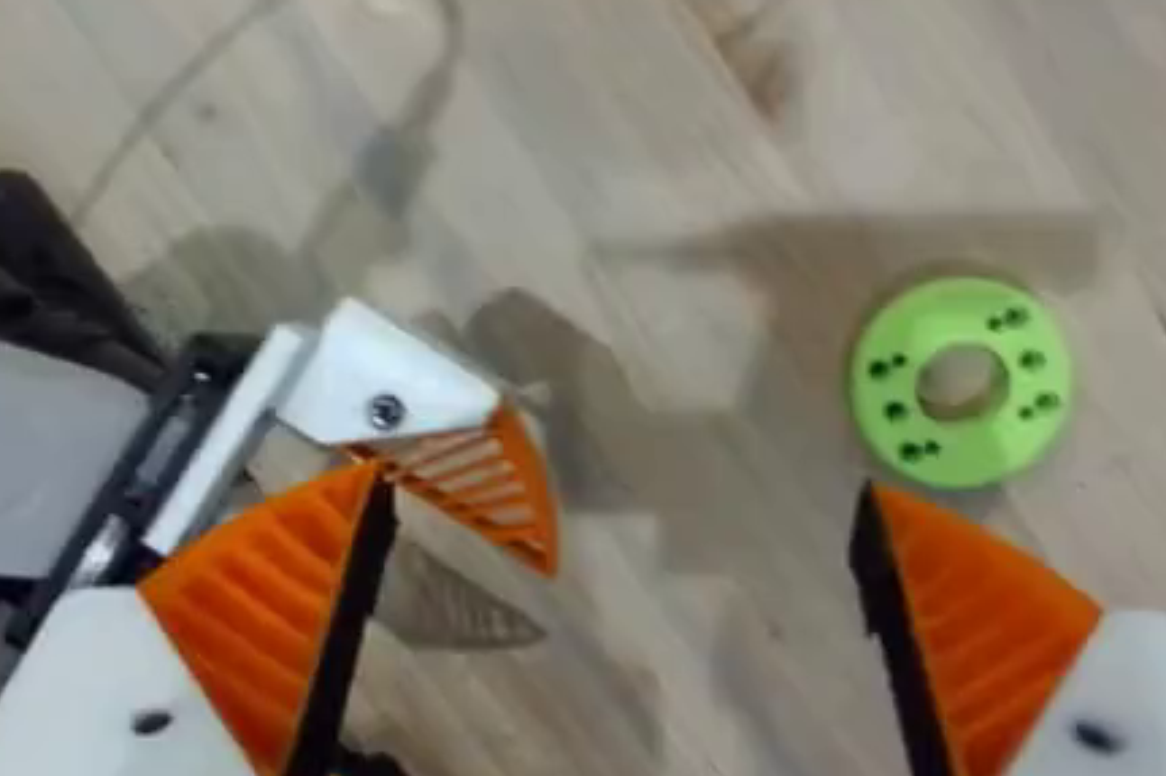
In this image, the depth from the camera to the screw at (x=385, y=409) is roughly 27.9 cm.
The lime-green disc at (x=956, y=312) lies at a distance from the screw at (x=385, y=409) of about 24.1 cm.
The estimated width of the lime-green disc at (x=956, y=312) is 8.8 cm.
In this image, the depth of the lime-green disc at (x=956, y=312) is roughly 40.3 cm.
